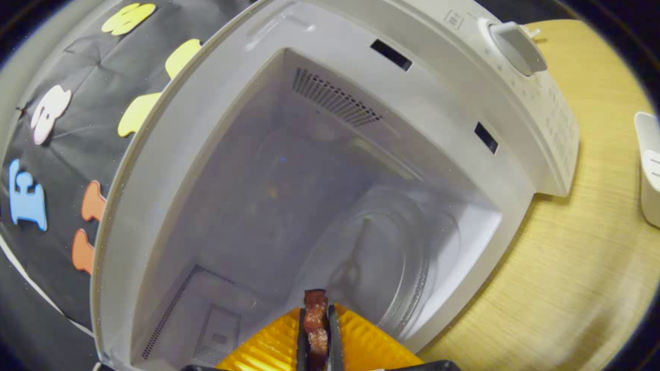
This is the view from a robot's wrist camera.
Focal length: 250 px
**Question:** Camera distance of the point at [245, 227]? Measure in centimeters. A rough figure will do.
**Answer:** 35 cm

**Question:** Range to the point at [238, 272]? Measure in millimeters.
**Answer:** 358 mm

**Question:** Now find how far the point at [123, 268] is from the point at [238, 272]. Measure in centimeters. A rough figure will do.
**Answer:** 31 cm

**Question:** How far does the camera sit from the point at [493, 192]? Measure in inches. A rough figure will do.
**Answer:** 5 in

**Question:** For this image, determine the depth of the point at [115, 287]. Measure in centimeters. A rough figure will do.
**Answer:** 7 cm

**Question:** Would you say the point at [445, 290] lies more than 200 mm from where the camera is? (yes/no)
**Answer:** No

